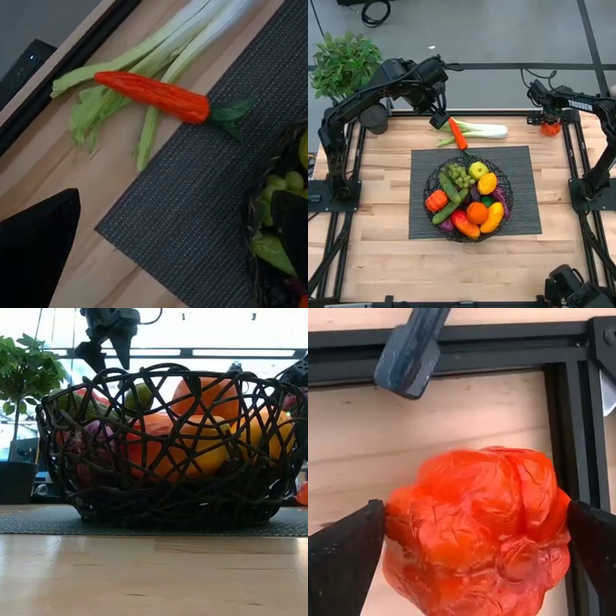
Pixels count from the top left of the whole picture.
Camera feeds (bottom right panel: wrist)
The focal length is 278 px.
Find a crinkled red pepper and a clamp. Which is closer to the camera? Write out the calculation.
Crinkled red pepper: pixel (477, 527), depth ~ 9.6 cm
Clamp: pixel (411, 352), depth ~ 11.9 cm
Comparison: 9.6 < 11.9
Closer: crinkled red pepper
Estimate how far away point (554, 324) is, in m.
0.150
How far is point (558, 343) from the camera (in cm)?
15.4
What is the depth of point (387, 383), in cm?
11.8
